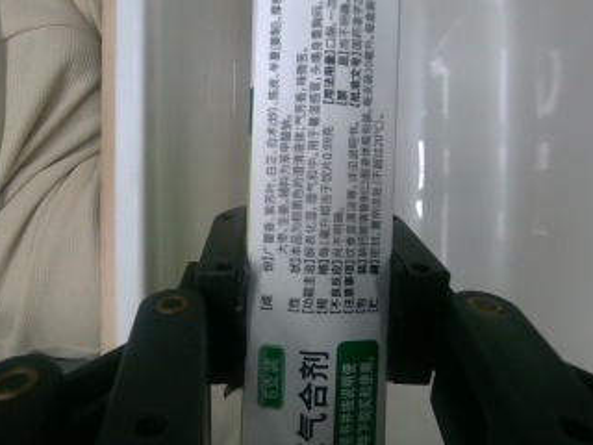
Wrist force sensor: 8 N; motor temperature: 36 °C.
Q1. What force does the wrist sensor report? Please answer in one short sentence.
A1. The wrist sensor reports a force of 8 N.

Q2. I'm trying to figure out if the point at 30,171 or the point at 469,381 is closer to the camera. Which?
A2. The point at 469,381

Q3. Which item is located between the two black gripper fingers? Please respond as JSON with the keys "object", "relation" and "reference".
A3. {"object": "white box with printed Chinese text", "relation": "between", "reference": "black gripper fingers"}

Q4. Can you tell how far the point at 273,97 is from the camera? Round it.
A4. 8 cm

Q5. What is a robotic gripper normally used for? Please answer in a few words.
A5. Grasping and holding objects

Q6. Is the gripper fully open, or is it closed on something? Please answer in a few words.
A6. Closed on something

Q7. Is the box seen at 325,139 at a shallower depth than the point at 525,25? Write 1 for yes and 0 for no.
A7. 1

